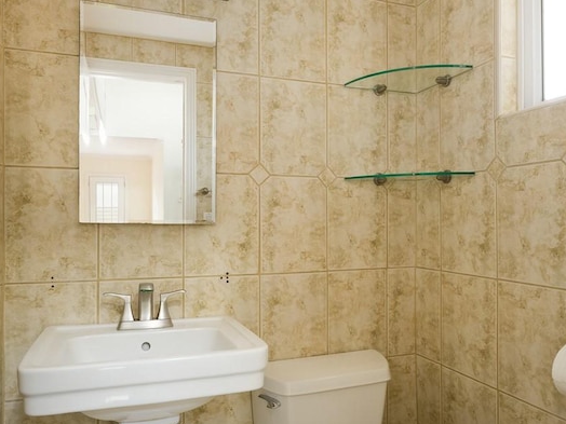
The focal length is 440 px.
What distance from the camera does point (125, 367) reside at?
99 centimetres

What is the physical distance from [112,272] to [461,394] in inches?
49.3

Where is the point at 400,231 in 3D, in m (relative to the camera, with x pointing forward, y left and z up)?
(1.78, -0.46, -0.08)

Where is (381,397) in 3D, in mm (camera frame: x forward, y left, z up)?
(1512, -334, -630)

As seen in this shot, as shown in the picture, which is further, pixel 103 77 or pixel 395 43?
pixel 395 43

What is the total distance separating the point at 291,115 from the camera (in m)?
1.63

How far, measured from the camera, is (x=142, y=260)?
1445mm

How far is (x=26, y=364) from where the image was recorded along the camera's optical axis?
971 millimetres

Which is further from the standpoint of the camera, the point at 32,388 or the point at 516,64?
the point at 516,64

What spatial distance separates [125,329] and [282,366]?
0.54 metres

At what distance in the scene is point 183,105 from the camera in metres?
1.49

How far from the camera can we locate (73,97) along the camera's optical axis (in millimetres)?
1383

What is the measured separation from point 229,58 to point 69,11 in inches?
20.8

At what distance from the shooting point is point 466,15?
1.55 m

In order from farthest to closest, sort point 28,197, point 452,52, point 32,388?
point 452,52
point 28,197
point 32,388

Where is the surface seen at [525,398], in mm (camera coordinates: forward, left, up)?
(1318, -705, -545)

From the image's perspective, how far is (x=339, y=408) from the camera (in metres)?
1.45

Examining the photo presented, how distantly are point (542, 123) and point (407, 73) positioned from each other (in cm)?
59

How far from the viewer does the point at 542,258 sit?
1.28 metres

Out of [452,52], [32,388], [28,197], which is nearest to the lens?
[32,388]

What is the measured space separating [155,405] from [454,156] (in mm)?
1261

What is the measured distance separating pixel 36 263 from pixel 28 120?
446 mm
